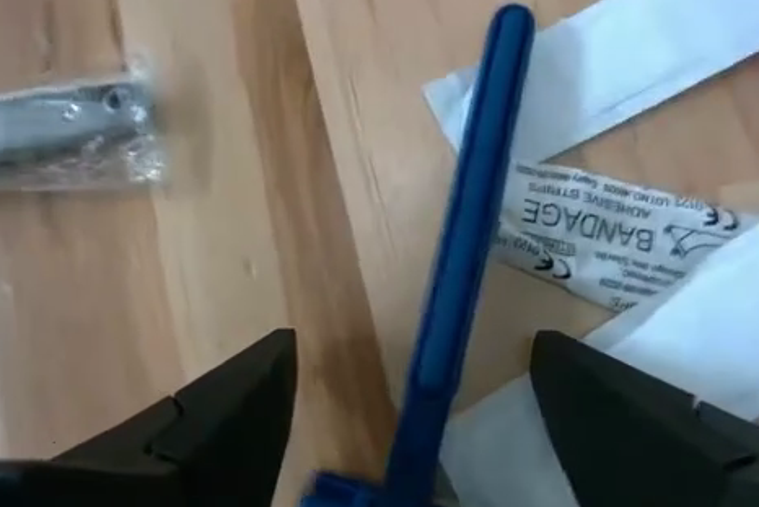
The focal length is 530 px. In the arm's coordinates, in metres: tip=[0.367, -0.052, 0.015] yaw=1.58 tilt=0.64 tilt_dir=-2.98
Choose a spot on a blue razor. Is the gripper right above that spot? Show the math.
Blue razor: at (451, 300)
Where the gripper would land: (420, 363)
Offset right in the picture: about 0.007 m
Offset up in the picture: about 0.011 m
Picture right, in the arm's axes = (cos(yaw), sin(yaw)) = (cos(1.58), sin(1.58)) = (-0.009, 1.000)
Picture up, in the arm's axes = (-sin(yaw), cos(yaw)) = (-1.000, -0.009)
Move = offset right * picture right + offset up * picture up = 0.007 * (-0.009, 1.000) + 0.011 * (-1.000, -0.009) = (-0.011, 0.007) m
Target = tip + move = (0.367, -0.052) + (-0.011, 0.007) = (0.356, -0.045) m
Length of the move = sqrt((-0.011)^2 + 0.007^2) = 0.013 m
Lined up (within 0.02 m)? 0.013 < 0.02, so yes
